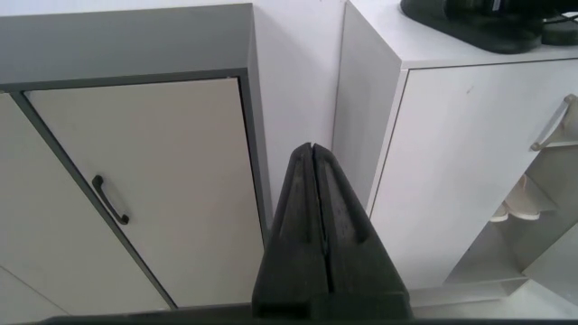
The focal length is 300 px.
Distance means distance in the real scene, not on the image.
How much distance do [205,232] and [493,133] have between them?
44.8cm

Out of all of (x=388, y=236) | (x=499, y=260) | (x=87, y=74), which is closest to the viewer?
(x=87, y=74)

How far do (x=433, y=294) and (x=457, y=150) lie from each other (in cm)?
55.4

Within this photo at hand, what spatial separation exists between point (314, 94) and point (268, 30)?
0.16 meters

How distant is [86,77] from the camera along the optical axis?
1.001 feet

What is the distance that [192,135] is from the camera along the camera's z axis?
0.36 metres

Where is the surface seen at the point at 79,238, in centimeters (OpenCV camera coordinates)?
(-33.8, 11.7, 47.4)

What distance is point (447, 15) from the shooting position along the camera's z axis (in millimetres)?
352

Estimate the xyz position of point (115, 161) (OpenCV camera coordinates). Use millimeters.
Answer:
(-221, -7, 374)

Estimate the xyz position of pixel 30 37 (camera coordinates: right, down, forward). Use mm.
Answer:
(-347, -173, 394)

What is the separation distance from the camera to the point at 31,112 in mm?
318

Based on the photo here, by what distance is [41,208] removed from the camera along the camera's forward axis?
0.42 meters

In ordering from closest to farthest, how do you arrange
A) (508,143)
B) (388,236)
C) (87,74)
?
(87,74) < (508,143) < (388,236)

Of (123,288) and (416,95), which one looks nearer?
(416,95)

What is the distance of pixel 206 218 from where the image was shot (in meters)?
0.47

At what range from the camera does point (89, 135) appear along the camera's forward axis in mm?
346

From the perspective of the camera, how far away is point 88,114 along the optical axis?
1.074ft

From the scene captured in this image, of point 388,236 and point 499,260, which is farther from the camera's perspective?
point 499,260

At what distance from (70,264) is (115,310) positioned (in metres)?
0.21

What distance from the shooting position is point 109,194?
0.41 meters

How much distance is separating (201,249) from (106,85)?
0.32 metres

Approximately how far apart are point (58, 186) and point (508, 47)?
1.863 ft

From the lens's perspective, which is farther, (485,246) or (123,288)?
(485,246)
